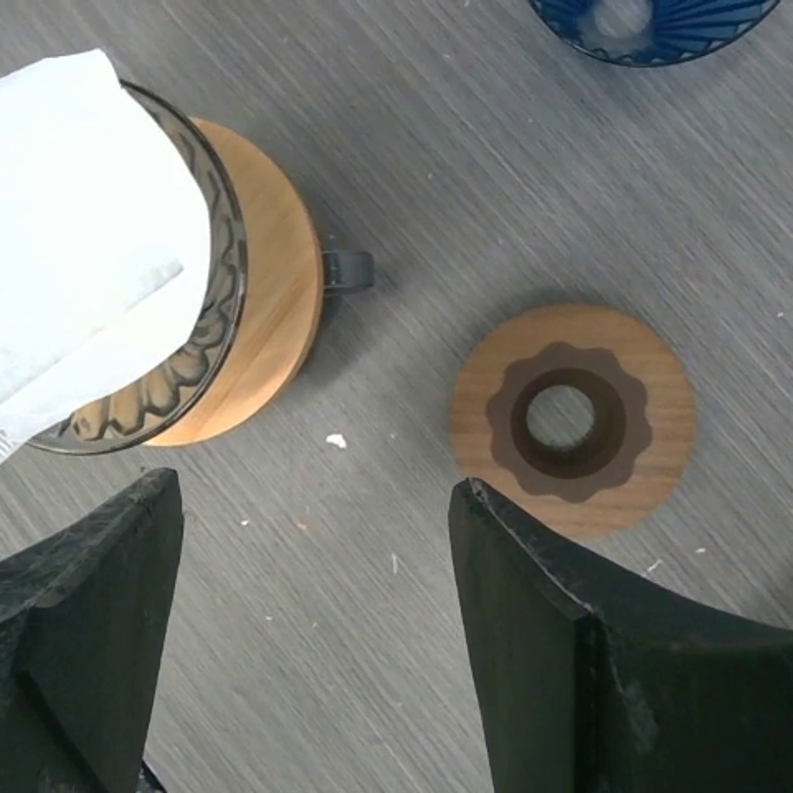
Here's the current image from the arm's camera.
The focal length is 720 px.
In the pointing direction, the distance still to close between the jaws and the blue ribbed cone is 16.5 cm.
I need to move sideways to line up with the blue ribbed cone, and the move is 11.1 cm to the right.
